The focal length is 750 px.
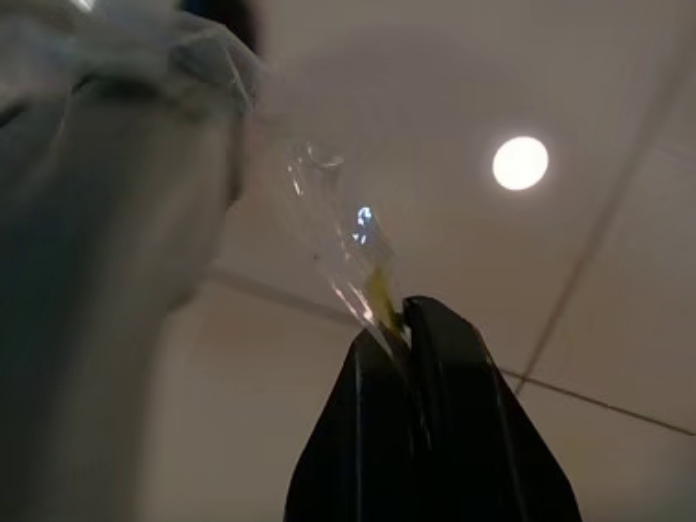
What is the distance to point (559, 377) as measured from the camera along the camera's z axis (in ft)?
2.229

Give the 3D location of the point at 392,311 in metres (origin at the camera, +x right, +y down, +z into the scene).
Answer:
(0.006, 0.007, 0.105)

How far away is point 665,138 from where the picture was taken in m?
0.624

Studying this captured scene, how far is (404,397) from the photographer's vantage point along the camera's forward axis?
8.6cm

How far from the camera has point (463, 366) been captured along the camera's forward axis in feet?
0.289

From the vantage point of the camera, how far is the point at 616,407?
2.282 feet

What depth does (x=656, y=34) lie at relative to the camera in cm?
59.8

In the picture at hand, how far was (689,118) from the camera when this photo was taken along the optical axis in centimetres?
61.9

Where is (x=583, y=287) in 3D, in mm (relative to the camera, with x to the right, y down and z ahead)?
(205, 23, 654)

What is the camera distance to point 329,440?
82 mm

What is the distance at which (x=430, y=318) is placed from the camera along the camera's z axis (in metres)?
0.098
